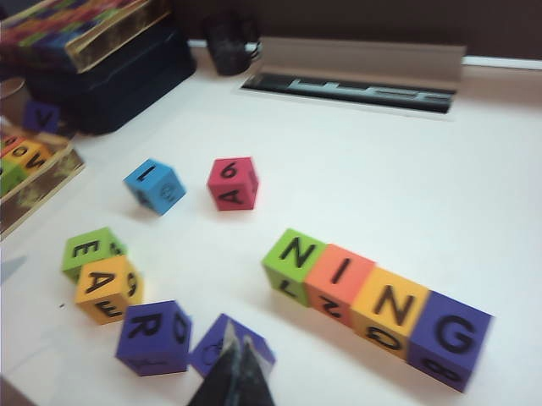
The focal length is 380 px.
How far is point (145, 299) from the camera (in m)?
0.45
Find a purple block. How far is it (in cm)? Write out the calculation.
Location: (446, 338)
Edge pixels: (431, 376), (463, 304)
Span in the image = √((463 − 431)² + (376 − 304)²) = 79 px
Physical span ≈ 6.8 cm
Distance from the camera = focal length × physical span ÷ span in the image = 380 × 6.8 ÷ 79 = 32.7 cm
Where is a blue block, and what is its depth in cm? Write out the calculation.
Location: (155, 185)
Edge pixels: (139, 166), (172, 204)
Span in the image = √((172 − 139)² + (204 − 166)²) = 50 px
Physical span ≈ 6.9 cm
Distance from the camera = focal length × physical span ÷ span in the image = 380 × 6.9 ÷ 50 = 52.4 cm
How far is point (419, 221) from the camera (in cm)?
44.8
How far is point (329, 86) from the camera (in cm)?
68.3
